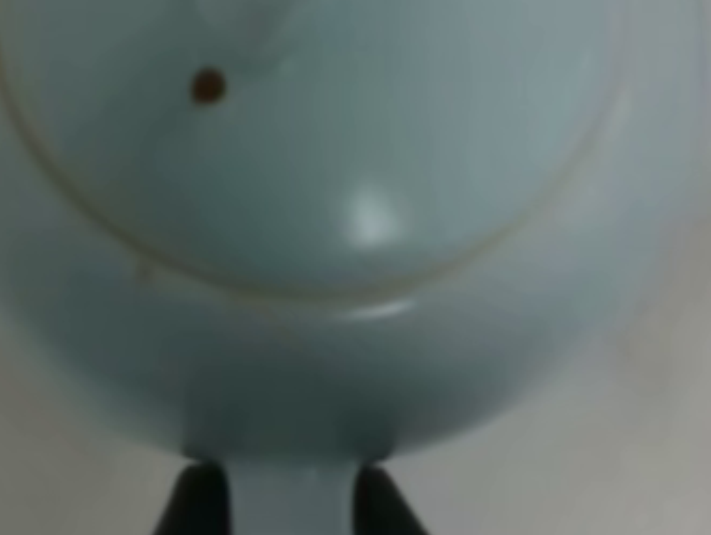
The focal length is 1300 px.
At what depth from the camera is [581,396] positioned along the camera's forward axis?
0.22 meters

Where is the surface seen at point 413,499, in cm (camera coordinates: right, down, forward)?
(0.9, 3.8, 21.9)

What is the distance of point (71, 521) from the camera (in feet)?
0.74

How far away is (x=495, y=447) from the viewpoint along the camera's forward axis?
0.22 meters

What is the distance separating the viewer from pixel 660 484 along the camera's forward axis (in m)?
0.21

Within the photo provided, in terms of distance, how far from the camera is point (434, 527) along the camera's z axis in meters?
0.22

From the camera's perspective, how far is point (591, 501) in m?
0.22

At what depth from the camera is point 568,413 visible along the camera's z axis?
0.22 meters

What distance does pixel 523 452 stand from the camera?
21.7 centimetres

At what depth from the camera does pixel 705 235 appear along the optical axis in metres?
0.21
